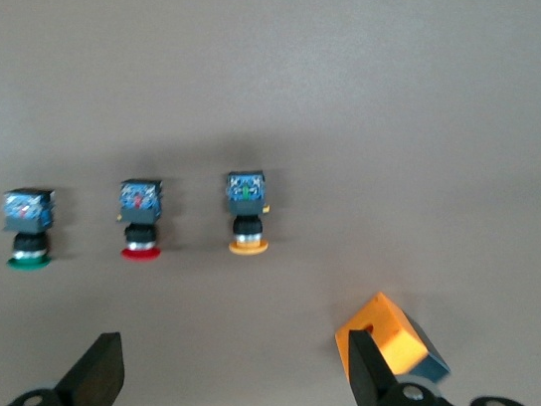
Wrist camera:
<question>distance from camera to point [164, 269]? Use a full sentence.</question>
<answer>From where the picture was taken, point [164, 269] is about 16.1 in away.</answer>
<question>Depth to point [253, 205], please. Use a full sentence.</question>
<answer>In camera coordinates, point [253, 205] has a depth of 14.3 in.</answer>
<question>I'm trying to tell which is farther from the camera, point [334, 328] or point [457, 2]. Use a full sentence.</question>
<answer>Depth comparison of point [334, 328] and point [457, 2]: the farther is point [334, 328].</answer>
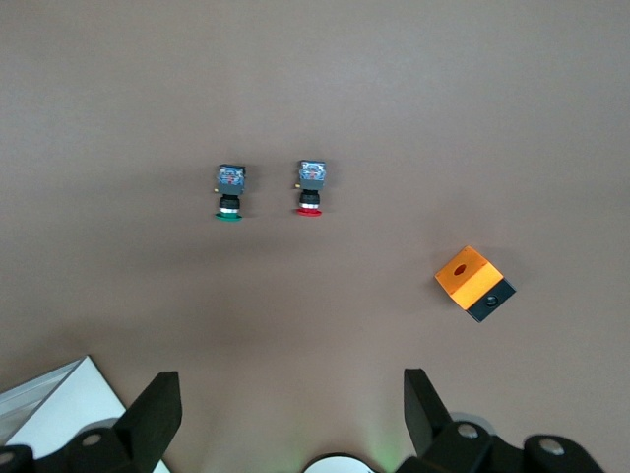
<question>distance from camera to point [335, 227]? Use a full sentence.</question>
<answer>From where the picture was taken, point [335, 227] is about 22.8 in away.</answer>
<question>Depth to point [519, 394], please. Use a full sentence.</question>
<answer>In camera coordinates, point [519, 394] has a depth of 26.8 in.</answer>
<question>I'm trying to tell which is farther from the camera, point [121, 452] or point [173, 137]. Use a full sentence.</question>
<answer>Depth comparison of point [121, 452] and point [173, 137]: the farther is point [173, 137].</answer>
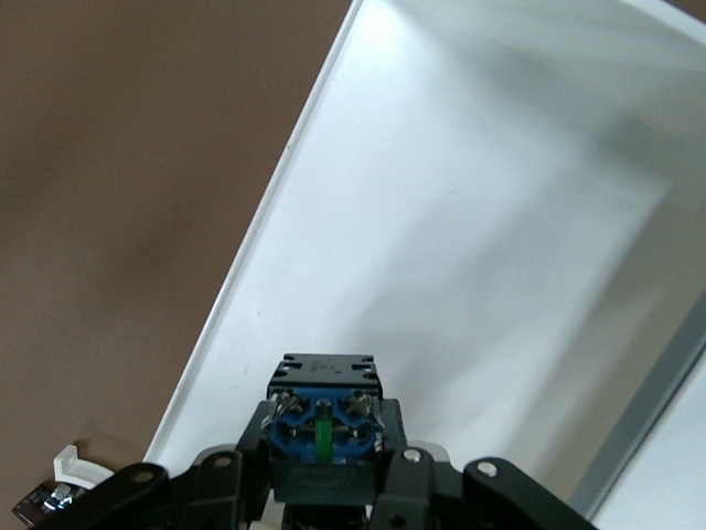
<question>distance from camera to point [160, 236]? Use a full sentence.</question>
<answer>From where the picture was taken, point [160, 236] is about 16.1 in away.</answer>
<question>Depth to point [413, 51], please. Use a full sentence.</question>
<answer>In camera coordinates, point [413, 51] has a depth of 12.5 in.</answer>
<question>I'm trying to tell which is farther from the camera, point [416, 508] or point [394, 277]. Use a full sentence.</question>
<answer>Depth comparison of point [416, 508] and point [394, 277]: the farther is point [394, 277].</answer>
